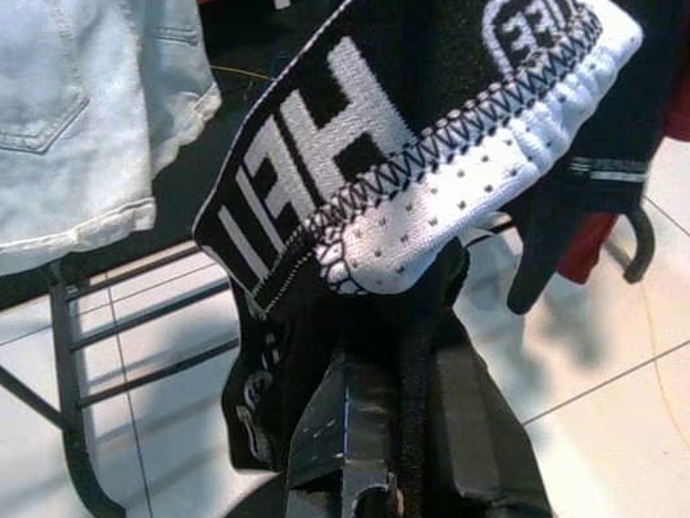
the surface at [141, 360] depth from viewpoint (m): 0.877
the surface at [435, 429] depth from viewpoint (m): 0.067
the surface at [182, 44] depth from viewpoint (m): 0.492
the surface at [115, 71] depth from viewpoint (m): 0.402
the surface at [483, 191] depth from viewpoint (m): 0.069
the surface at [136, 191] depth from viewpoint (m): 0.418
